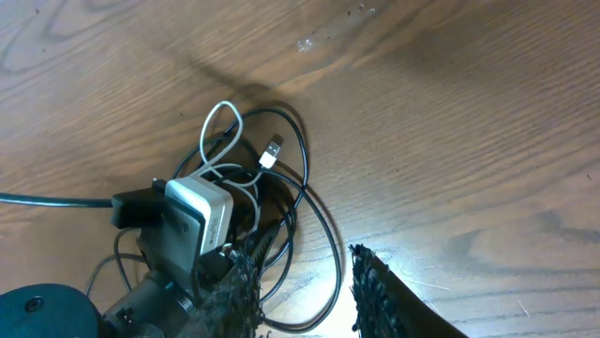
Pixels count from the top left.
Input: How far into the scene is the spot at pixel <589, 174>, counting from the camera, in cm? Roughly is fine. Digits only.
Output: 24
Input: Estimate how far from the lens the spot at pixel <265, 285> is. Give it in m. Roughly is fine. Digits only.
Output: 0.33
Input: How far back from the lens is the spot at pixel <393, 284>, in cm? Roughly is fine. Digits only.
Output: 7
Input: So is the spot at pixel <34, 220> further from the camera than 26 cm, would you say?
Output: Yes.
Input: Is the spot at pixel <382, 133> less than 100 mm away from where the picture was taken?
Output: No.
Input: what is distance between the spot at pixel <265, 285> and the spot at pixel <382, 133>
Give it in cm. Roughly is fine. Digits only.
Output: 20
